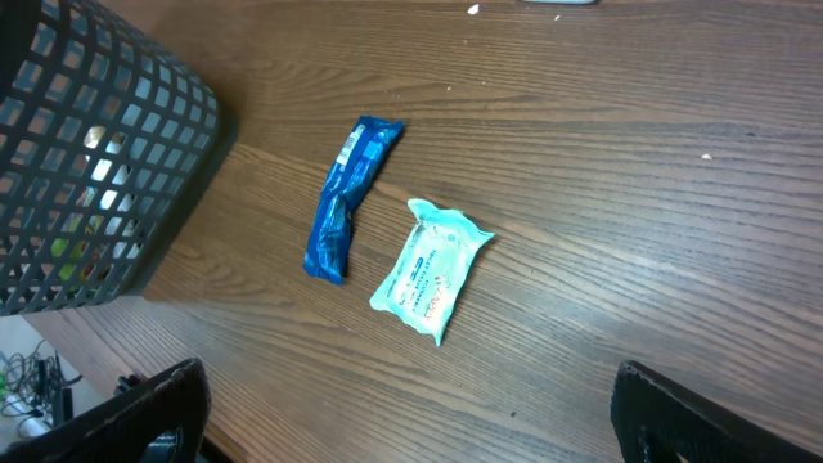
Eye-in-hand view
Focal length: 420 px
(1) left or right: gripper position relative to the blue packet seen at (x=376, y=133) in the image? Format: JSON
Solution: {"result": "right"}
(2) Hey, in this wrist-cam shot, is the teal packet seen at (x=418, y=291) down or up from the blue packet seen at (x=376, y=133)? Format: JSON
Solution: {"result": "down"}
